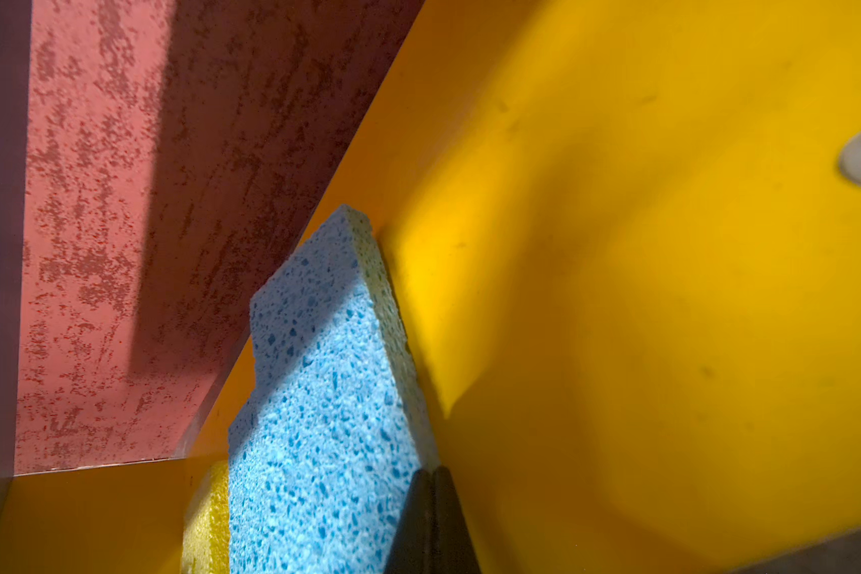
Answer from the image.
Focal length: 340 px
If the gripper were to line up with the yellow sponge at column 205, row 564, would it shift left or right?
Left
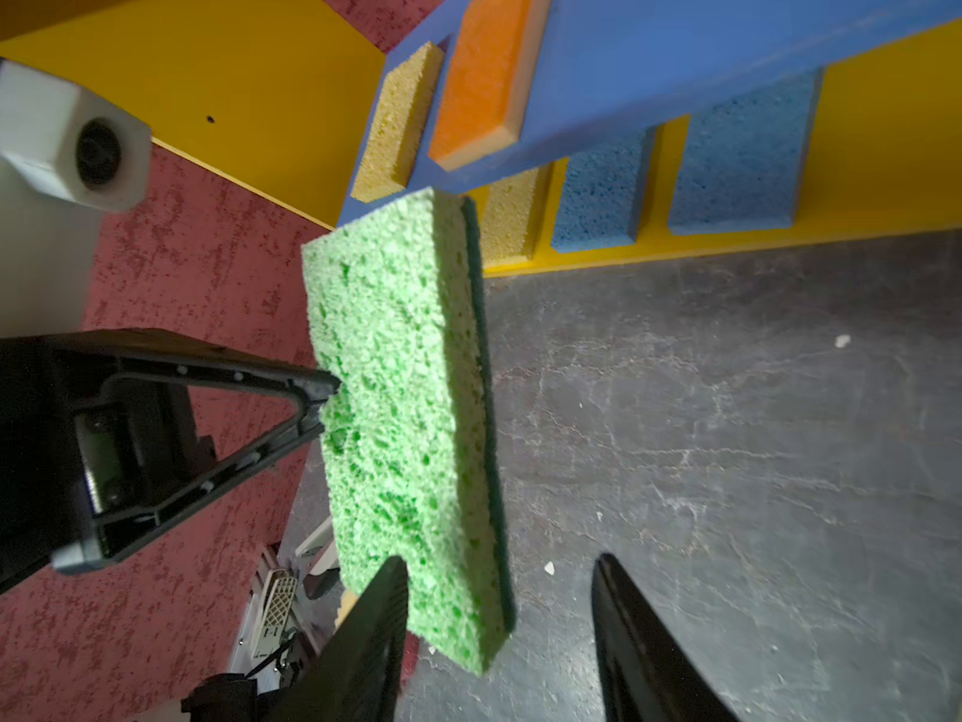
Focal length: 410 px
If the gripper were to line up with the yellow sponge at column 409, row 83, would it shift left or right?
Left
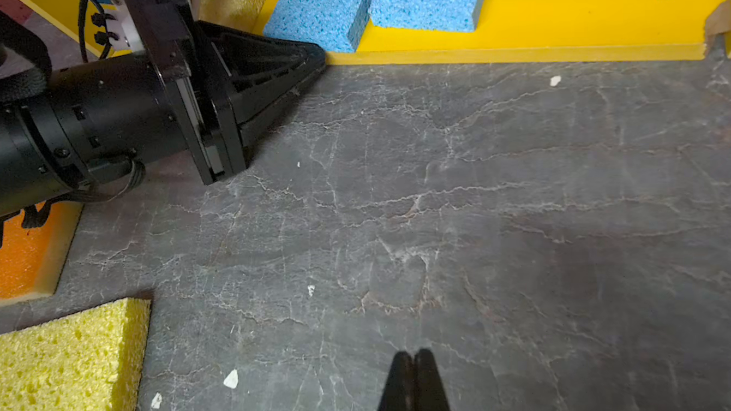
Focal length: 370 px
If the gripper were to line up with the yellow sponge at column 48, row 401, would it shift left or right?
Left
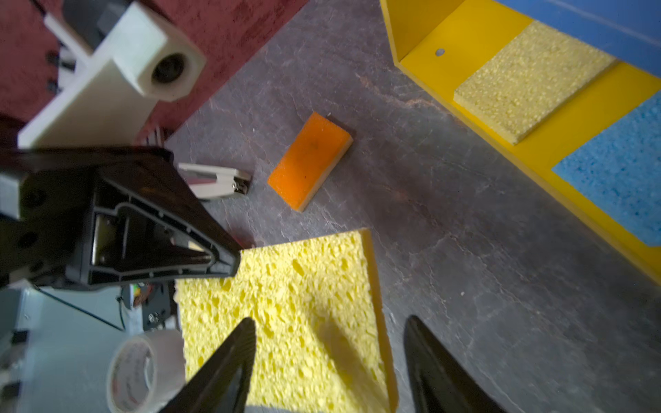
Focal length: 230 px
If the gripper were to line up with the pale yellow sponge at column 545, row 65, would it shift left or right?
Right
